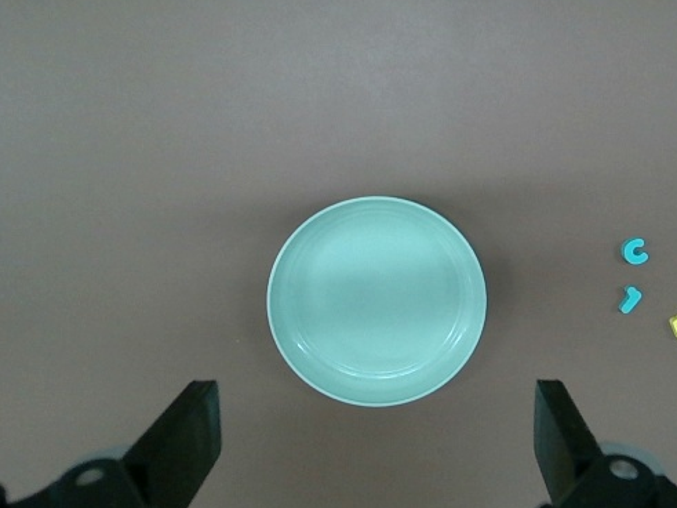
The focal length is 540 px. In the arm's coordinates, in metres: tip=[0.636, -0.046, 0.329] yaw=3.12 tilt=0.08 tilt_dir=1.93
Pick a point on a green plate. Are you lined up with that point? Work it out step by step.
Green plate: pixel (375, 287)
Going straight down, the gripper lands at: (390, 204)
Error right in the image ≈ -0.016 m
Error up in the image ≈ -0.082 m
Image right, in the arm's axes = (cos(yaw), sin(yaw)) = (cos(3.12), sin(3.12)) = (-1.000, 0.022)
Image up, in the arm's axes = (-sin(yaw), cos(yaw)) = (-0.022, -1.000)
Move = error right × image right + error up × image up = -0.016 × (-1.000, 0.022) + (-0.082) × (-0.022, -1.000) = (0.018, 0.082) m
New position = tip + move = (0.636, -0.046) + (0.018, 0.082) = (0.654, 0.036) m
Distance to move = √(0.018² + 0.082²) = 0.084 m
Lined up (within 0.02 m)? 0.084 ≥ 0.02, so no
